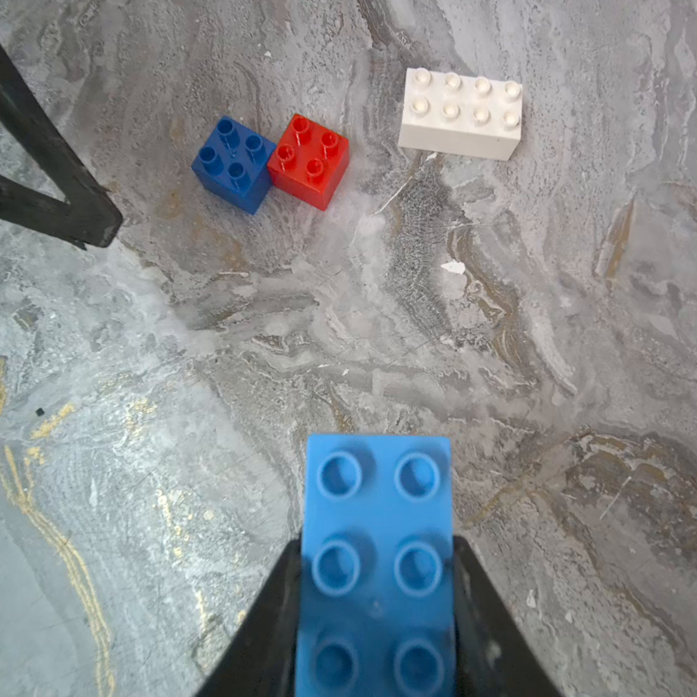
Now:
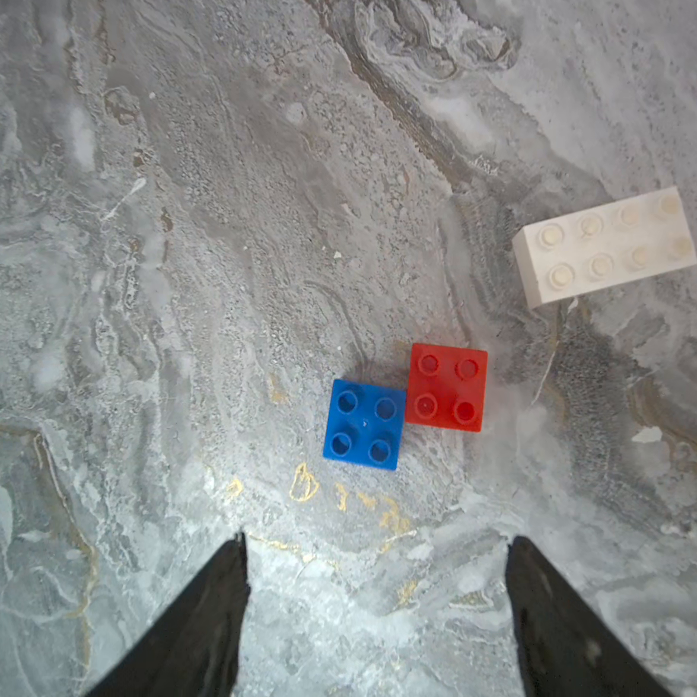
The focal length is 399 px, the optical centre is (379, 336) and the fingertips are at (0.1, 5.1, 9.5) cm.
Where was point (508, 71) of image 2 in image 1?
out of view
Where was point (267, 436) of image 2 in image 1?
[154, 160]
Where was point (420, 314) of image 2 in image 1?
[314, 118]
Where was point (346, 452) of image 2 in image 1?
[210, 160]
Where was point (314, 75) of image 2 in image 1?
out of view
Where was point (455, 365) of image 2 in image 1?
[322, 135]
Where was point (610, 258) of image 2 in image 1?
[459, 108]
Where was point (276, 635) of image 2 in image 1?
[94, 316]
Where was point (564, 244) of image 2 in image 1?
[430, 86]
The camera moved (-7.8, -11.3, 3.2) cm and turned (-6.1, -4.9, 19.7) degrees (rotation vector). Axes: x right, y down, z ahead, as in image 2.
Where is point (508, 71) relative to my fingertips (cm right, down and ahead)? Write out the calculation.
Match in image 1: out of view, so can't triangulate
Estimated depth ≈ 19.1 cm
Right of the camera ≈ 6.2 cm
Down from the camera ≈ -11.9 cm
Offset = (right, down, depth) - fingertips = (6.2, -11.9, 19.1) - (0.1, 5.1, 9.5) = (6.1, -17.0, 9.6) cm
Would the fingertips close on that exact spot? no
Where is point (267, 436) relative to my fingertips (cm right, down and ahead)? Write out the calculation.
Match in image 1: (154, 160)
Lens distortion: small, but non-square pixels can throw off triangulation
Estimated depth ≈ 18.8 cm
Right of the camera ≈ -5.3 cm
Down from the camera ≈ 4.4 cm
Offset = (right, down, depth) - fingertips = (-5.3, 4.4, 18.8) - (0.1, 5.1, 9.5) = (-5.4, -0.7, 9.3) cm
Would the fingertips close on that exact spot? no
